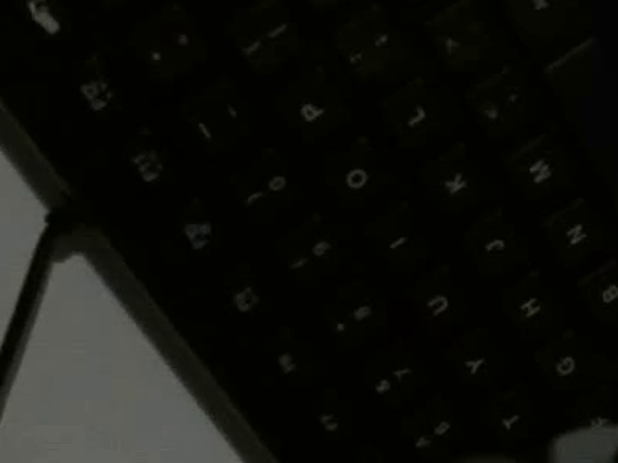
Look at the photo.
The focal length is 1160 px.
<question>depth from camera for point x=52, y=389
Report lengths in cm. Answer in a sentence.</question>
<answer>Point x=52, y=389 lies at roughly 30.4 centimeters from the camera.</answer>
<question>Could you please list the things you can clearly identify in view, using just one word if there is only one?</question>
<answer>Keyboard</answer>
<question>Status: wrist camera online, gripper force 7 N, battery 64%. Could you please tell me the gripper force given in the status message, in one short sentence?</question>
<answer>The gripper force is 7 N.</answer>
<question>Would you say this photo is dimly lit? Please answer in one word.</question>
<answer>Yes</answer>
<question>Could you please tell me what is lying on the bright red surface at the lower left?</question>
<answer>The surface at the lower left is grey rather than red, and a thin dark cord-like thing crosses it.</answer>
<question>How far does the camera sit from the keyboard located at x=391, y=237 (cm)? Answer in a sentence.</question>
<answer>The keyboard located at x=391, y=237 sits 27.8 centimeters from the camera.</answer>
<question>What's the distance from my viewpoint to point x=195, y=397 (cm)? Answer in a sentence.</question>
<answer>Point x=195, y=397 sits 30.7 centimeters from the camera.</answer>
